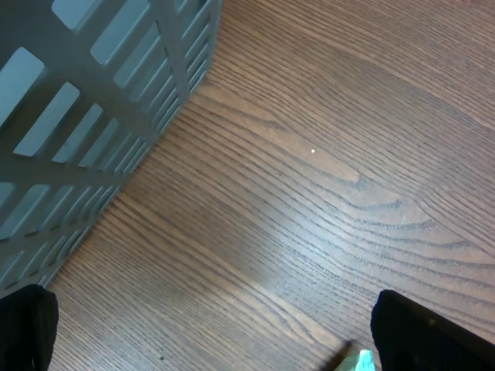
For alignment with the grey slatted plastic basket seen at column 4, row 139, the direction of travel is left.
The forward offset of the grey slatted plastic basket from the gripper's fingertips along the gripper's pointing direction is 2.8 cm.
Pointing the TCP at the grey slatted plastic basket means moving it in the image up.
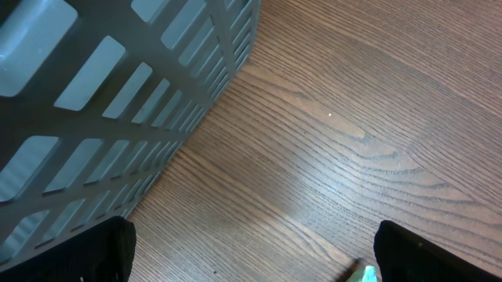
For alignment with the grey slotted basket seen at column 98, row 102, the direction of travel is left.
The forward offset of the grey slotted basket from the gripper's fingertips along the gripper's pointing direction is 2.8 cm.
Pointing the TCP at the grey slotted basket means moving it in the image up.
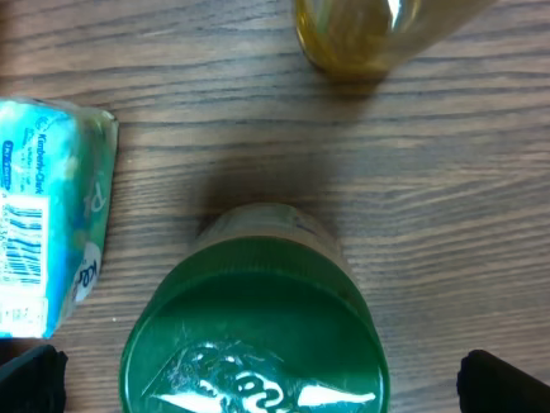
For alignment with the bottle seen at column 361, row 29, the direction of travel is right.
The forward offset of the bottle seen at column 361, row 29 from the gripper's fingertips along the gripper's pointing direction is 4.4 cm.
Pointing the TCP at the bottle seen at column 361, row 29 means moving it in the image up.
